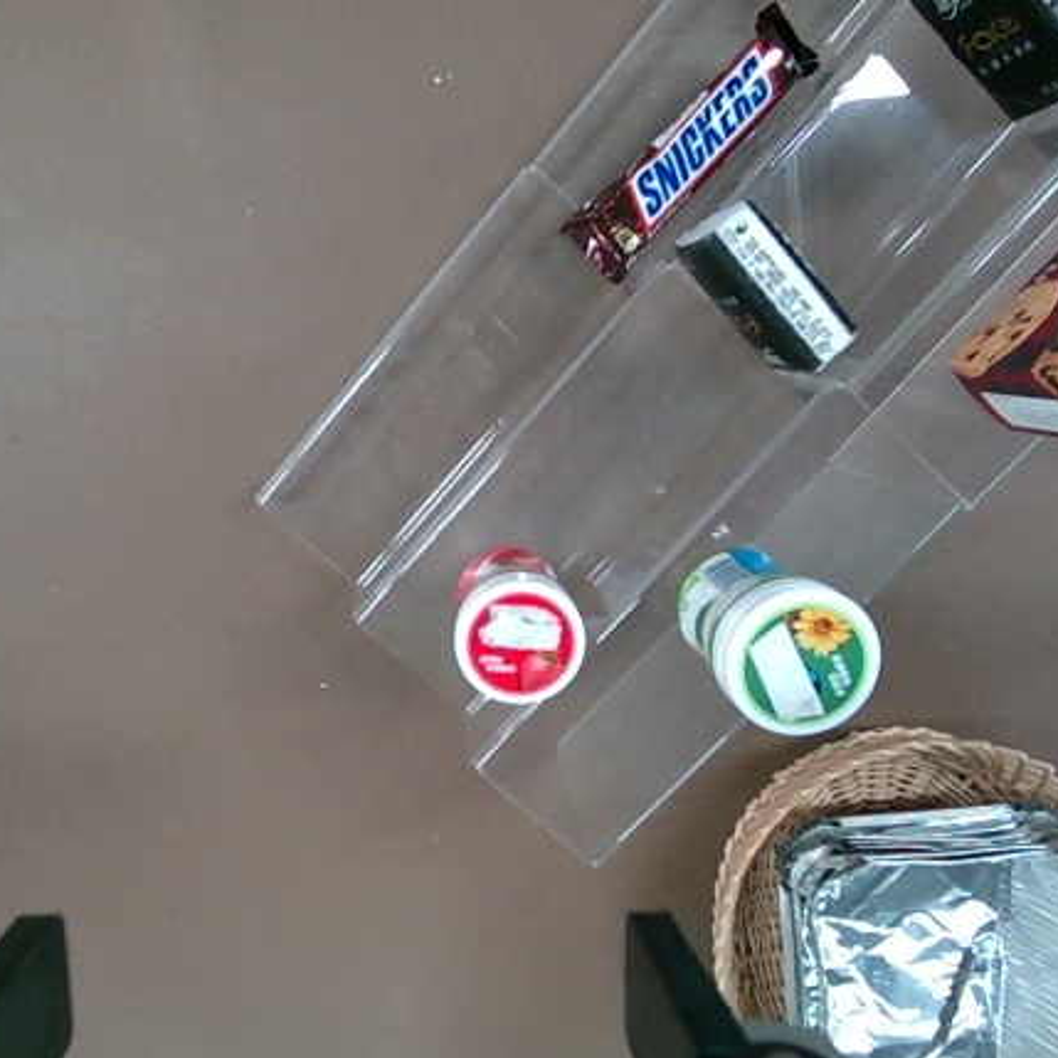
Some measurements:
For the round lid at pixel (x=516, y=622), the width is 5.5 centimeters.
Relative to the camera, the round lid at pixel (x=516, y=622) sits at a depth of 39.7 centimeters.
